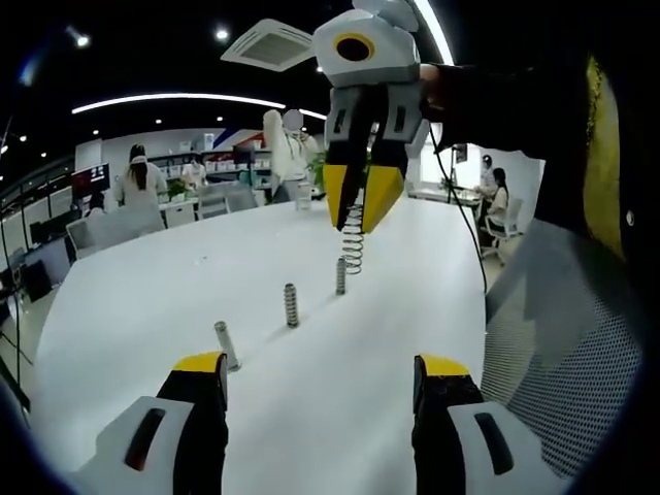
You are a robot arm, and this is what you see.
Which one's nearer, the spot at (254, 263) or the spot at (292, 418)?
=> The spot at (292, 418)
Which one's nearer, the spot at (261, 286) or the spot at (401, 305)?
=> The spot at (401, 305)
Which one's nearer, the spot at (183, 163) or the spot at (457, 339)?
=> The spot at (457, 339)
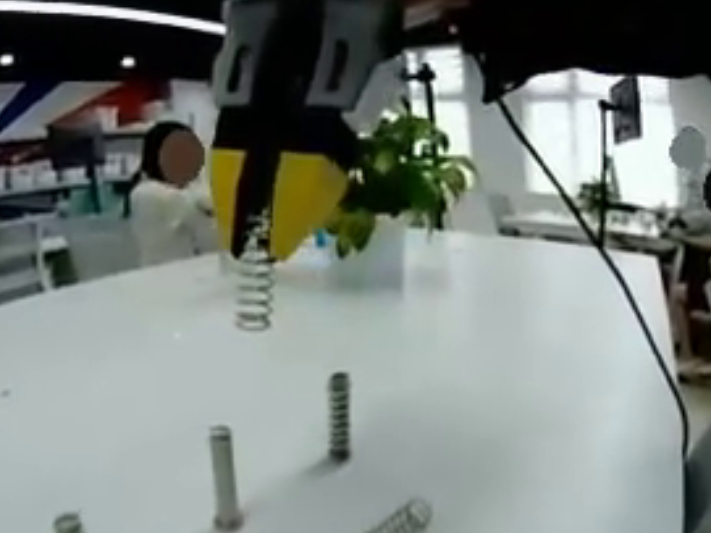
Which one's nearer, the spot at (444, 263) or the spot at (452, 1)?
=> The spot at (452, 1)
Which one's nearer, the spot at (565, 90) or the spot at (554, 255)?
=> The spot at (554, 255)
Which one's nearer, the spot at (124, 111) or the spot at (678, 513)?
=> The spot at (678, 513)
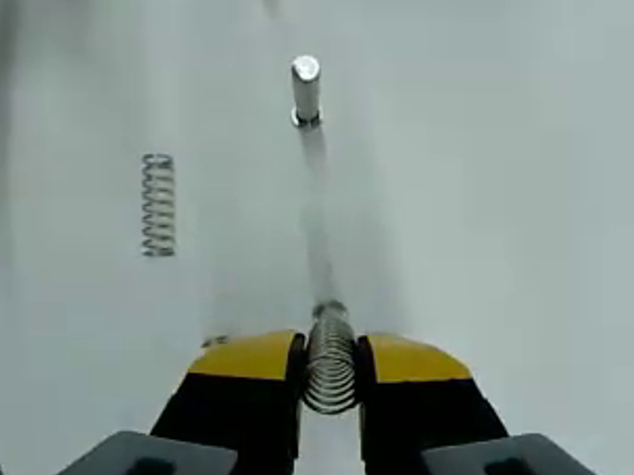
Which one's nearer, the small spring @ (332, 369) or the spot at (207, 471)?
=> The spot at (207, 471)
